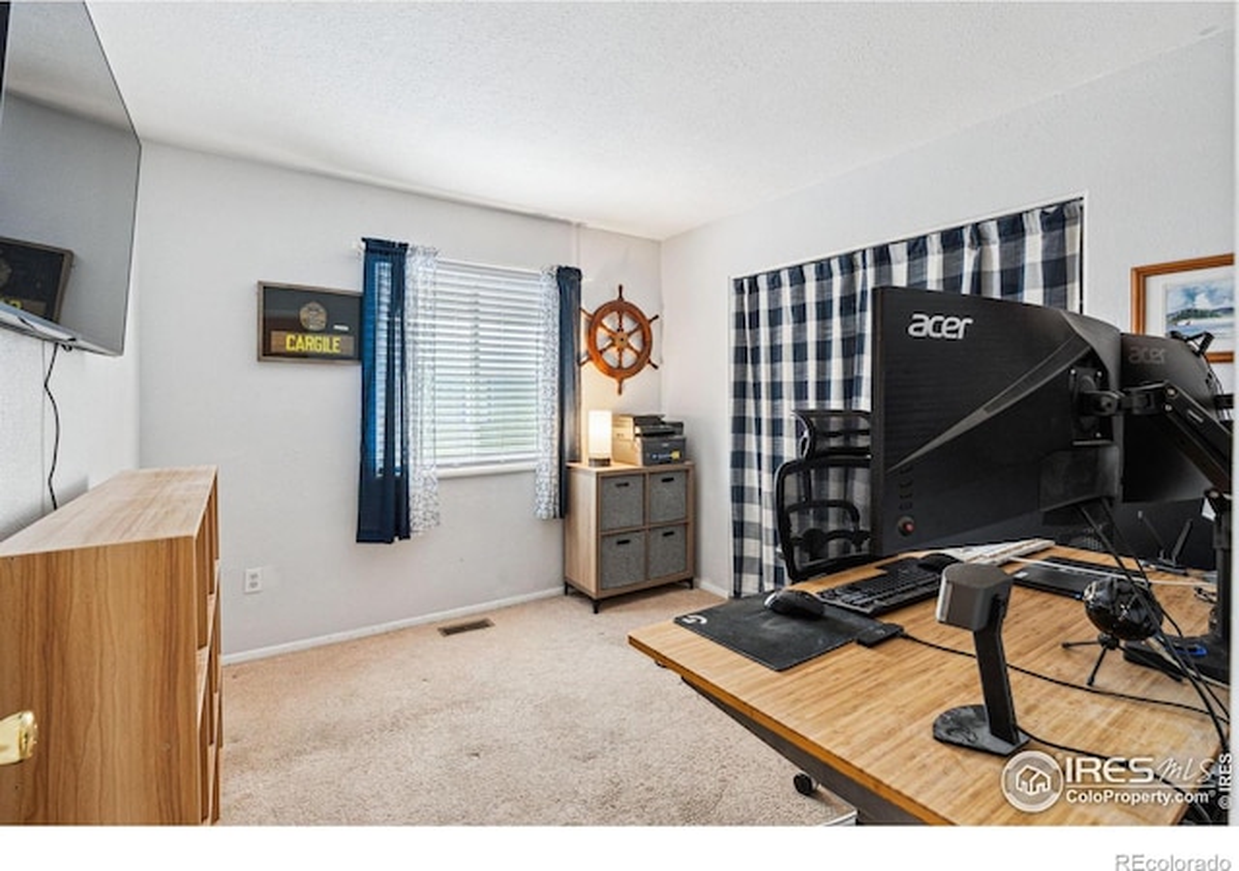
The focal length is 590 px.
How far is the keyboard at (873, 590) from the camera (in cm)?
130.2
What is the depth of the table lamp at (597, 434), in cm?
368.2
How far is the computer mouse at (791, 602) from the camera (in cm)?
118.5
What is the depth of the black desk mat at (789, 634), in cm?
111.5
